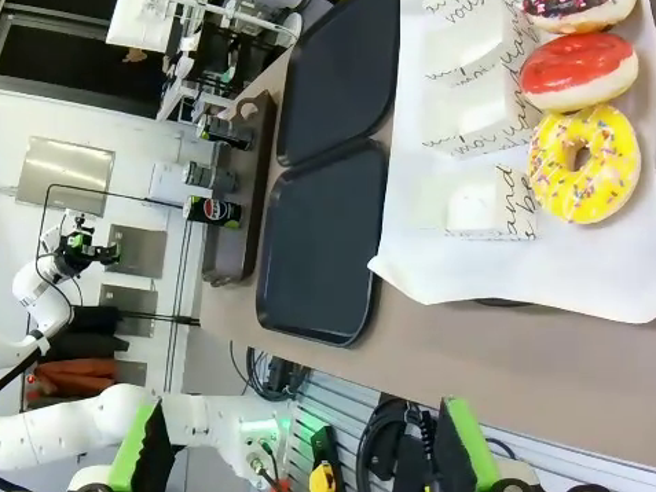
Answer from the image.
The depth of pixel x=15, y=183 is 3.70 m.
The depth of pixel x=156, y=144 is 4.22 m.
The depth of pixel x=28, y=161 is 3.75 m.
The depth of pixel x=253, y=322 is 0.89 m.
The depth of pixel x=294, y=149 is 0.82 m.
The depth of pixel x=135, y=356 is 4.03 m.
